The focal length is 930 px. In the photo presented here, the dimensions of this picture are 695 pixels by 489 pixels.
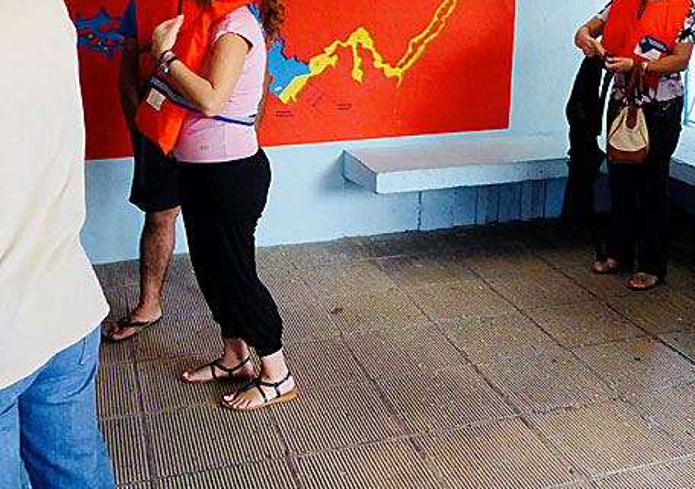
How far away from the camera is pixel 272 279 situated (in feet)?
14.5

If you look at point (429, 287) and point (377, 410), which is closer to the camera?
point (377, 410)

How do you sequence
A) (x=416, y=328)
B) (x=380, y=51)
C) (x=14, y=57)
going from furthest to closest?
(x=380, y=51)
(x=416, y=328)
(x=14, y=57)

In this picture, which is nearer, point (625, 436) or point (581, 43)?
point (625, 436)

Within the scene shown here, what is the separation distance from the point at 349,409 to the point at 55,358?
5.52 feet

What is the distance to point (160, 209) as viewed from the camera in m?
3.70

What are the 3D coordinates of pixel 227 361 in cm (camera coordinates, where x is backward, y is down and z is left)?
(-337, 42, 43)

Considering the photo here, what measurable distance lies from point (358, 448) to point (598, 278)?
1915mm

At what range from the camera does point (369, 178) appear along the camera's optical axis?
4.52 meters

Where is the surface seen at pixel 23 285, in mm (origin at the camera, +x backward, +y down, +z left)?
(-1533, 65, 524)

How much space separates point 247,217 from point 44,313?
1.36m

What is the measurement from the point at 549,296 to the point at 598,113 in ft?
3.09

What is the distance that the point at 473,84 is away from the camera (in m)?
4.97

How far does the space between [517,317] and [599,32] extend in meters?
1.44

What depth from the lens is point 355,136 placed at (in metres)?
4.84

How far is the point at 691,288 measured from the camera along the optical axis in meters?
4.27

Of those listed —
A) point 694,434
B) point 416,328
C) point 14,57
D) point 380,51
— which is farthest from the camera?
point 380,51

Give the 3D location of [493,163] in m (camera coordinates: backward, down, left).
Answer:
(-4.65, -0.41, -0.74)

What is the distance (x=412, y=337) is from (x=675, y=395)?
1053 mm

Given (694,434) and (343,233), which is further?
(343,233)

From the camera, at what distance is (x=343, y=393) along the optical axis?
3.33m

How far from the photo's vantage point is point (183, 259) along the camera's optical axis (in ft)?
15.3

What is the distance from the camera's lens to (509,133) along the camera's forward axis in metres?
5.13
